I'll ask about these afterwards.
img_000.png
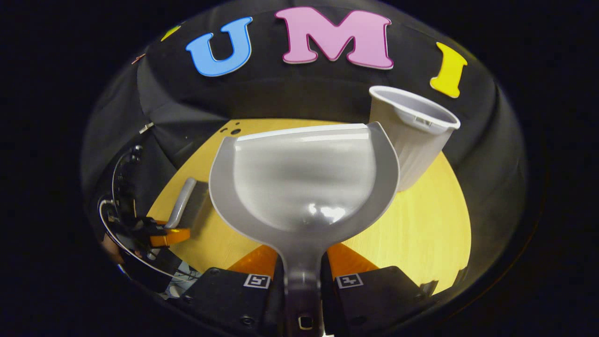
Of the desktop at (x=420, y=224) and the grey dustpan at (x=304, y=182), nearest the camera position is the grey dustpan.
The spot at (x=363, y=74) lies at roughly 37.1 cm from the camera.
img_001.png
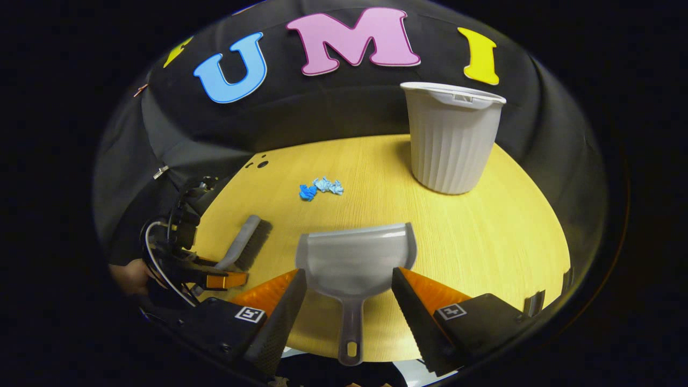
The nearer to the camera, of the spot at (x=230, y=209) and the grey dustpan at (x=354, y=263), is the grey dustpan at (x=354, y=263).
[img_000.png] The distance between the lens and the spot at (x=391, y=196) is 11.3 cm.
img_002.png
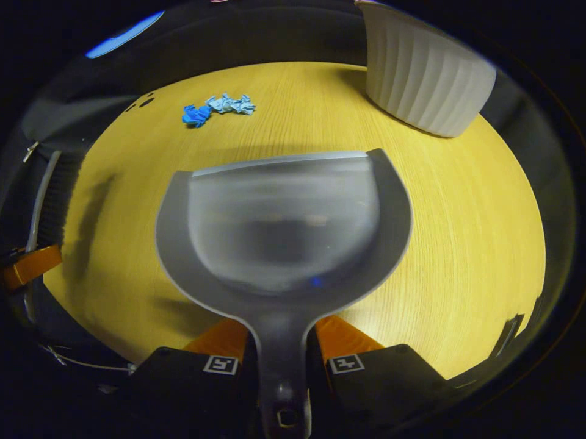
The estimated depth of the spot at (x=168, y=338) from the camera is 12.4 cm.
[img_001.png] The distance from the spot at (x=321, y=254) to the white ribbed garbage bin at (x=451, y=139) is 32.8 cm.
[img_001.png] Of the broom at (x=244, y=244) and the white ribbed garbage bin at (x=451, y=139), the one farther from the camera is the broom.
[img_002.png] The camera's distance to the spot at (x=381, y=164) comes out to 16.3 cm.
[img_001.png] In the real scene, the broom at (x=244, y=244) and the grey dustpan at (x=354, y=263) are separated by 22.5 cm, point to point.
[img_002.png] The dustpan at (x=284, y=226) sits 16.3 cm from the camera.
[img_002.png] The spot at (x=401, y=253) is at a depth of 11.5 cm.
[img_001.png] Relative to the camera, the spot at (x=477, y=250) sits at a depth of 22.8 cm.
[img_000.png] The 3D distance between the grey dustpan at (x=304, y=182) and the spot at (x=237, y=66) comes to 59.3 cm.
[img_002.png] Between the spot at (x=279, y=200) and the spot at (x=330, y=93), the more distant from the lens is the spot at (x=330, y=93).
